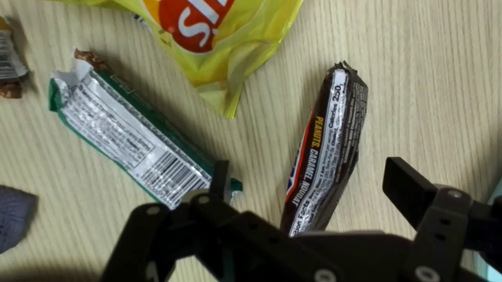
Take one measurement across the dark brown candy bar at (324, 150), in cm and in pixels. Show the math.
True size ≈ 3.7 cm
Endpoints: (300, 142), (357, 162)
Size in pixels = √((357 − 300)² + (162 − 142)²) = 60 px
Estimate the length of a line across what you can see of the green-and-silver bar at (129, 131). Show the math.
True size ≈ 3.9 cm
Endpoints: (108, 157), (152, 105)
Size in pixels = √((152 − 108)² + (157 − 105)²) = 68 px
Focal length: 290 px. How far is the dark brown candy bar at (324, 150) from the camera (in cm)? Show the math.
Depth = focal length × true size ÷ size in pixels = 290 × 3.7 ÷ 60 = 17.9 cm
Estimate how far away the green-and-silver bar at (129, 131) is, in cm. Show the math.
Depth = focal length × true size ÷ size in pixels = 290 × 3.9 ÷ 68 = 16.6 cm
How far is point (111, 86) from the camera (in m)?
0.159
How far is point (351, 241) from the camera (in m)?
0.093
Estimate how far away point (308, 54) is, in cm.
18.1
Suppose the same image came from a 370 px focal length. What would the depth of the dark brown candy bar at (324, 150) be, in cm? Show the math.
Depth = focal length × true size ÷ size in pixels = 370 × 3.7 ÷ 60 = 22.8 cm
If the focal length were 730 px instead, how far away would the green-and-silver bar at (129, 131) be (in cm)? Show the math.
Depth = focal length × true size ÷ size in pixels = 730 × 3.9 ÷ 68 = 41.9 cm
